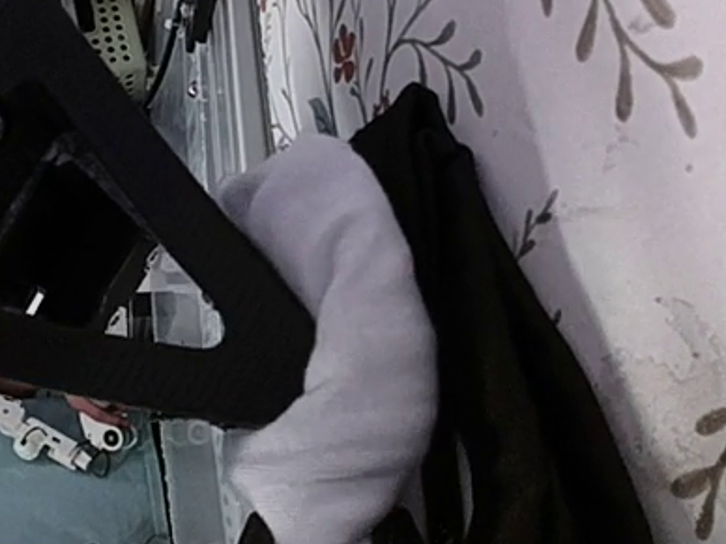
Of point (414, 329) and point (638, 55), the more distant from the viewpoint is point (414, 329).
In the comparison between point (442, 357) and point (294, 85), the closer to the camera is point (442, 357).
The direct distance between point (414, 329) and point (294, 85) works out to 12.5 cm.
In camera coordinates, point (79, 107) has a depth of 8.5 cm.
